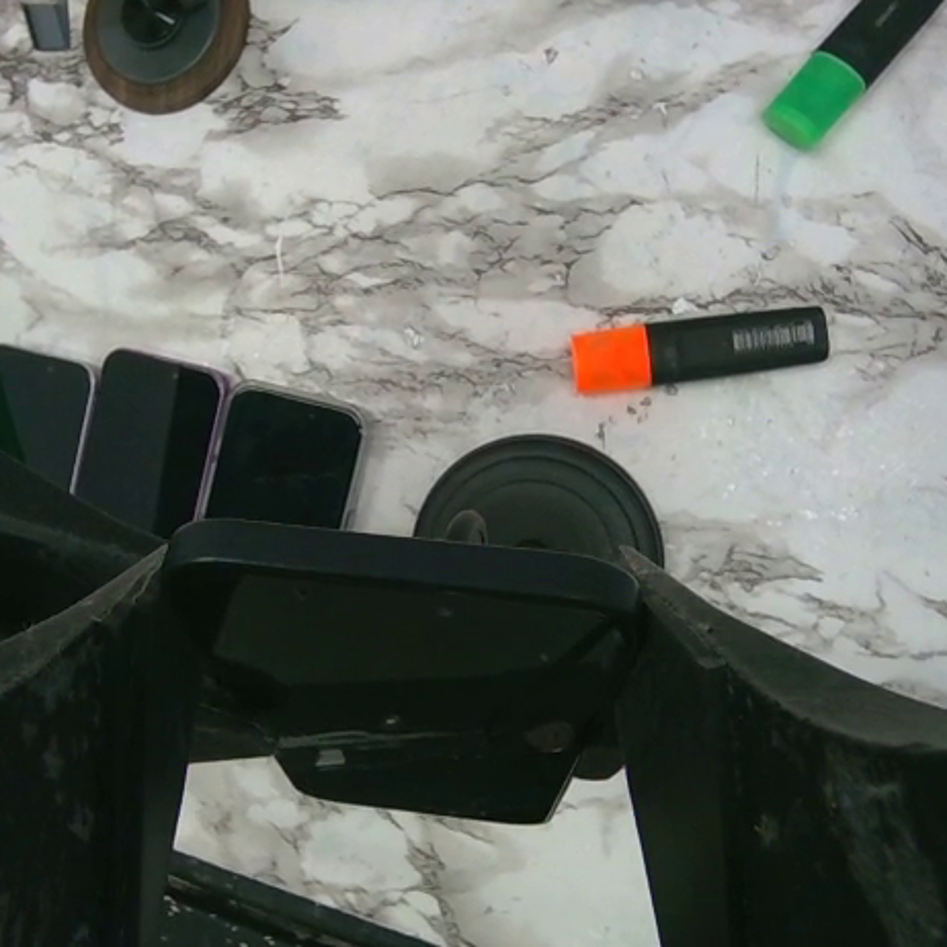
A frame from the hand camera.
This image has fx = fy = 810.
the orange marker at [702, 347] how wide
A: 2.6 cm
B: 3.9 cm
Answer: A
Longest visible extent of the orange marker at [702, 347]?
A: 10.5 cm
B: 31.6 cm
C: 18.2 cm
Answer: A
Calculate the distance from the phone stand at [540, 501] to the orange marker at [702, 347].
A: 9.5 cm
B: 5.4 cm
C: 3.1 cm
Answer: A
